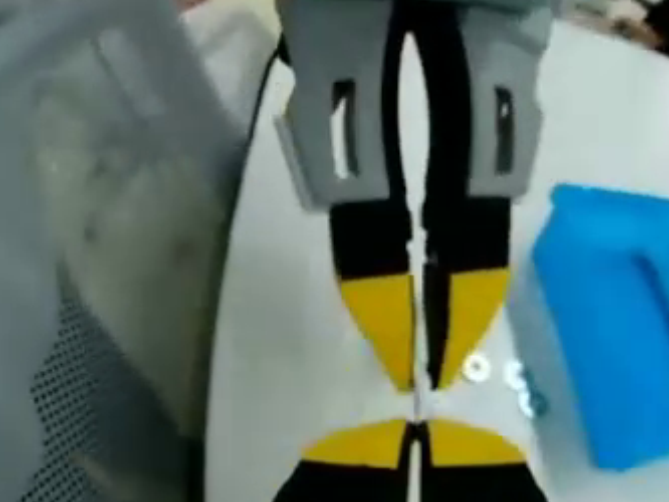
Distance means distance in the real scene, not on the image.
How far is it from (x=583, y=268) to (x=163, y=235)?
0.795 feet

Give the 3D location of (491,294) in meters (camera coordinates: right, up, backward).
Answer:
(0.049, -0.014, -0.127)

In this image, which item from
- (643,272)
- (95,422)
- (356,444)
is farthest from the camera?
(643,272)

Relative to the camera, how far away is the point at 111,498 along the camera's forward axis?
17.1cm

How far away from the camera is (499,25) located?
0.343 ft

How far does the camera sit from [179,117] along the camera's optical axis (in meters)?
0.260

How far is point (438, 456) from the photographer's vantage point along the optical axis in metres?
0.088

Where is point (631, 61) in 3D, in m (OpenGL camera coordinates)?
(0.533, 0.343, -0.577)

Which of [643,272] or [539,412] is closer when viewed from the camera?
[539,412]

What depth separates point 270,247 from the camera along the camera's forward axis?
250 mm

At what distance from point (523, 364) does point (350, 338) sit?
0.095 metres

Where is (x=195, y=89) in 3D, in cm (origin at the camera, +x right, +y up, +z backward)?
(-9.9, 10.7, -26.7)

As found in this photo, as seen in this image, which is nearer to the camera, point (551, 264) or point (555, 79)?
point (551, 264)

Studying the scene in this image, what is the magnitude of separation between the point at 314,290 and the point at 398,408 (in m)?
0.079

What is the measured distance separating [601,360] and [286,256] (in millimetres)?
180

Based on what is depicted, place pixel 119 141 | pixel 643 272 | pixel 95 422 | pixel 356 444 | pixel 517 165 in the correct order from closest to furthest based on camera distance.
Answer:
pixel 356 444 < pixel 517 165 < pixel 95 422 < pixel 119 141 < pixel 643 272

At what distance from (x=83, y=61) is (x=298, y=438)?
226mm

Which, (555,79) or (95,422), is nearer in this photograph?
(95,422)

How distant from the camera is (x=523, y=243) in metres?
0.267

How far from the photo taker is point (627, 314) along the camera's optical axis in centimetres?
22.8

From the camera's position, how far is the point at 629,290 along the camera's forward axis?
241mm

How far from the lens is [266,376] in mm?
200

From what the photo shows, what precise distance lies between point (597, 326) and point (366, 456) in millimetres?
153
